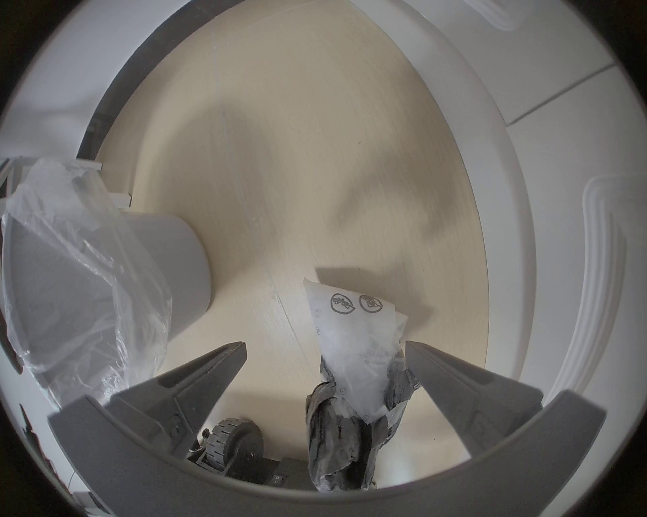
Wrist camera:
proximity winner the point at (243, 122) vs the point at (235, 325): point at (243, 122)
viewer distance to the point at (440, 224) (millimeters): 170
the point at (407, 244) camera range (millimeters): 181
depth at the point at (419, 123) (millimeters): 152
the point at (305, 218) observed depth (millimeters): 194
distance between the point at (407, 244) and the point at (305, 218) (millimeters): 118
measured depth of the point at (271, 303) (millimeters): 222
3D distance between the point at (440, 224) and the point at (243, 122) (millimeters): 276
